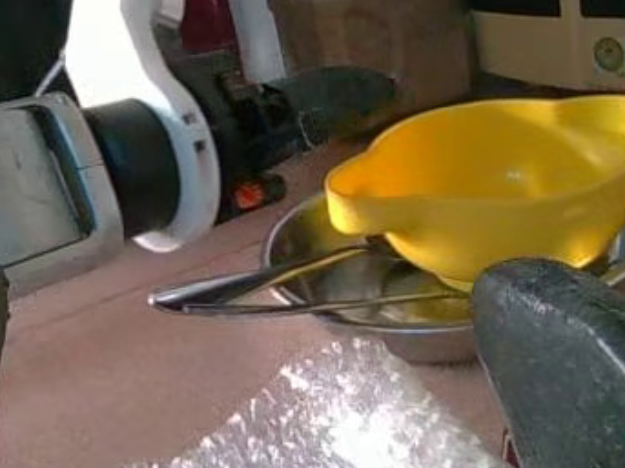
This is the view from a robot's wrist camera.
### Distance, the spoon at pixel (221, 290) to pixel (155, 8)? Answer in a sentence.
The spoon at pixel (221, 290) and pixel (155, 8) are 13.2 centimeters apart.

